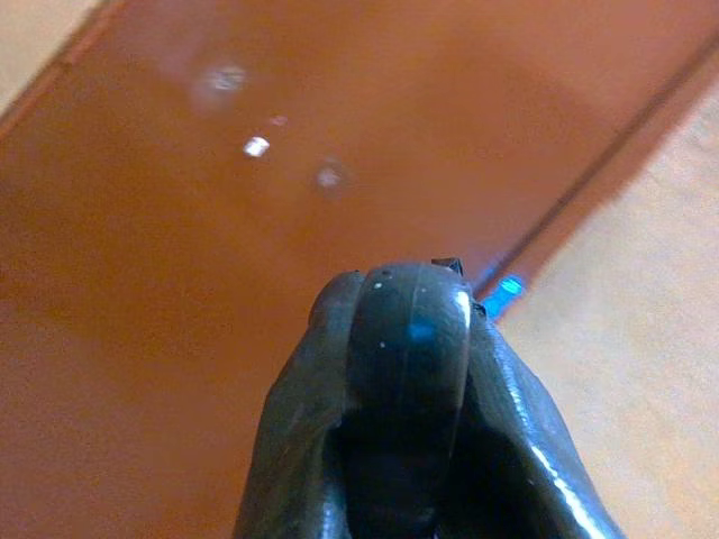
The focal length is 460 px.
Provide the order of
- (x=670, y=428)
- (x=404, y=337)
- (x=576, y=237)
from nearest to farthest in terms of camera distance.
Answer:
(x=404, y=337), (x=670, y=428), (x=576, y=237)

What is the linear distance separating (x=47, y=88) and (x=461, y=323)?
3.327 feet

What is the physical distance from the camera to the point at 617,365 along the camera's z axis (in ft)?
1.962

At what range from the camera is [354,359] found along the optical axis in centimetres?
6.1

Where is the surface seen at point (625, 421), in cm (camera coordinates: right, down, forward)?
(33.4, 20.4, 58.2)

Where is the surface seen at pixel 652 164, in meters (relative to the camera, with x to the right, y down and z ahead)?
(0.411, -0.138, 0.650)

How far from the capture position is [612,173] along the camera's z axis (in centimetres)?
65.4

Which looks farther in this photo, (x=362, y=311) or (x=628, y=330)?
(x=628, y=330)

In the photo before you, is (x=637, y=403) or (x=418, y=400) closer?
(x=418, y=400)

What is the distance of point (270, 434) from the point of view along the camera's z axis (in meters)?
0.064

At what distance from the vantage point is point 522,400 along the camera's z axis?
2.44 inches

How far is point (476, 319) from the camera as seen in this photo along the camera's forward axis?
7.2 cm

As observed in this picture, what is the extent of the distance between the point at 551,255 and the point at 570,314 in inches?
3.44

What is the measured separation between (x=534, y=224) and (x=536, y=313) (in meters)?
0.125

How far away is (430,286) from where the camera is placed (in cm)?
6.4

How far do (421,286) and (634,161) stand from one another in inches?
28.25

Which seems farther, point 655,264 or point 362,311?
point 655,264

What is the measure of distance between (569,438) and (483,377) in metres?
0.014

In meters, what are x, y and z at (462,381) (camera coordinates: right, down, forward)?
(0.013, 0.016, 0.060)

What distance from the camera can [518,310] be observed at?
64.3 cm

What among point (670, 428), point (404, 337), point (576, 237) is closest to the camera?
point (404, 337)

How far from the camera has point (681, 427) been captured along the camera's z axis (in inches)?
22.28

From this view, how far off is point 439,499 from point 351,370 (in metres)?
0.021
